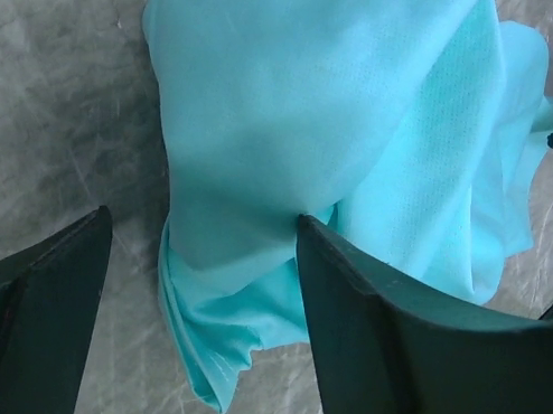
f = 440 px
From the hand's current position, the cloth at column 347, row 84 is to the right.
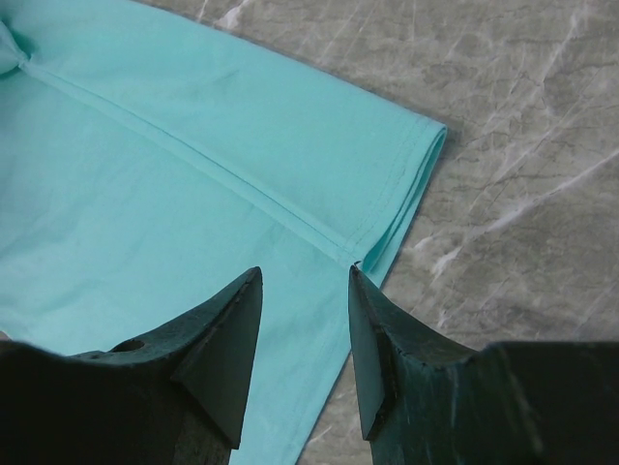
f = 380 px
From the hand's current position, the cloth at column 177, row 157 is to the left.
